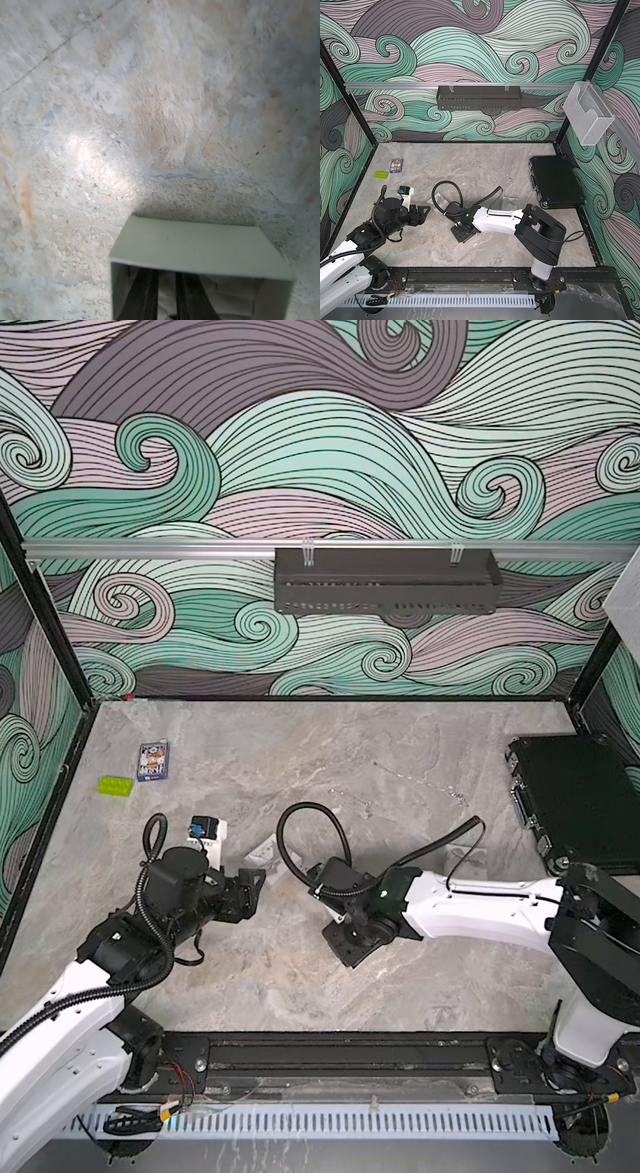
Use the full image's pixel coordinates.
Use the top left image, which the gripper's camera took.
**6.7cm — is point (53, 247) closer than that to the camera?**
No

**What's the z-distance of point (268, 218) from the camera?**
About 9.7cm.

**Report the depth value at point (187, 23).**
Its depth is about 8.3cm.

**What is the distance between the camera and point (83, 279)?**
Roughly 11.4cm.

